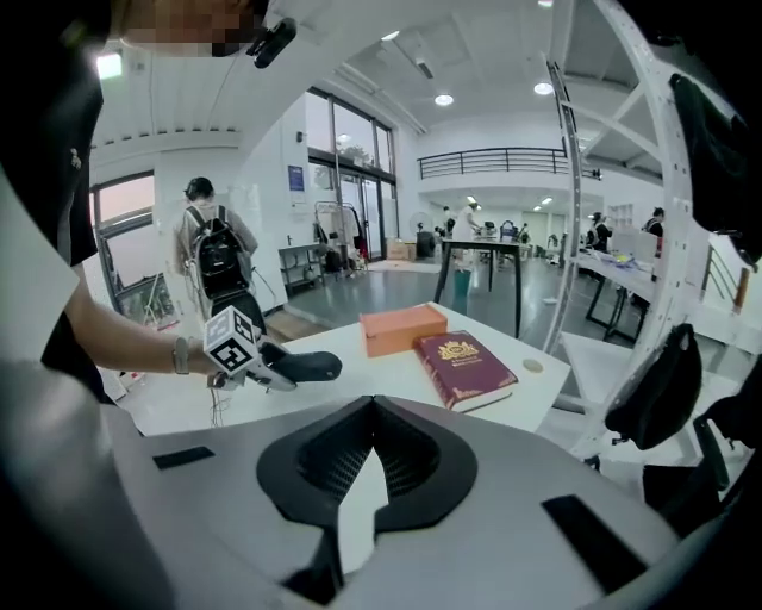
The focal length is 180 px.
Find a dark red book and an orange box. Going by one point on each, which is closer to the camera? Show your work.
Dark red book: pixel (467, 368), depth ≈ 35.9 cm
Orange box: pixel (404, 328), depth ≈ 48.7 cm
Compare the depths: 35.9 < 48.7
Closer: dark red book
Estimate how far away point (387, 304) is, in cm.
220.6
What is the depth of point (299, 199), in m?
2.634
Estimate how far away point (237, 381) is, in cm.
27.6
